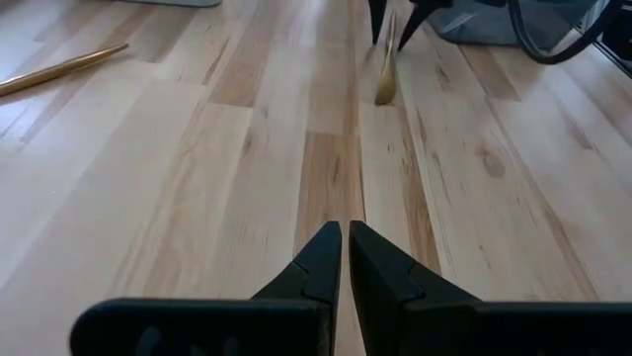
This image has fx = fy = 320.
If the end effector should aim straight at the slim gold utensil at (23, 82), what in-plane move is needed, in cm? Format: JSON Count right and down as positive. Answer: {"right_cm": -23.2, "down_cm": -4.3}
